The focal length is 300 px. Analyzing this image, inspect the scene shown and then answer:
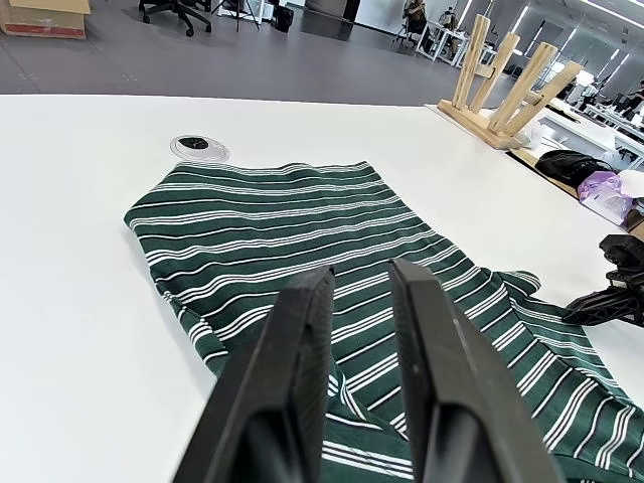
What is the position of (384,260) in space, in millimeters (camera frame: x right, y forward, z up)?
(58, 331, -2)

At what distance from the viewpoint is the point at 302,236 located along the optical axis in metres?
0.314

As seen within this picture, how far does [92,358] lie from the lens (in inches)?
7.33

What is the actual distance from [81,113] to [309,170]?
272 millimetres

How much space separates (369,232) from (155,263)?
0.225 m

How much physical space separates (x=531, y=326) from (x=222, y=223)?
1.091ft

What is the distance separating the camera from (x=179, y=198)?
28.6 centimetres

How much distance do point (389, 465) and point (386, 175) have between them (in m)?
0.418

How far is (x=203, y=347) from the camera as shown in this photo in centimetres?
20.1

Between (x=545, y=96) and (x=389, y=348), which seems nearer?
(x=389, y=348)

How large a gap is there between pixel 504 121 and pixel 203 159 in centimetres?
78.2

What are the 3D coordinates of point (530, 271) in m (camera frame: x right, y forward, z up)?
(0.276, 0.426, -0.018)

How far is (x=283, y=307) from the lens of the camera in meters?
0.070

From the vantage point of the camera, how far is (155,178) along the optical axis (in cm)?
32.1

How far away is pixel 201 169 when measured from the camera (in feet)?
1.081

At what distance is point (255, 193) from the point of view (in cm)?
33.7

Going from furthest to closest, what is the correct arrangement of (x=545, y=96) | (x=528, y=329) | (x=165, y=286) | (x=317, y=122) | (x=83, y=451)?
1. (x=545, y=96)
2. (x=317, y=122)
3. (x=528, y=329)
4. (x=165, y=286)
5. (x=83, y=451)

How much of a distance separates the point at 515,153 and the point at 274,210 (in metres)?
0.751

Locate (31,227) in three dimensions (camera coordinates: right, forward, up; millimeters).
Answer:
(-235, 236, 24)

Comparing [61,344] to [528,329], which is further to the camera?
[528,329]

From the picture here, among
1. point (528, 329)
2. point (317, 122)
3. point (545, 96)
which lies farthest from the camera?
point (545, 96)

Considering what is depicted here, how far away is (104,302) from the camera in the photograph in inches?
8.37
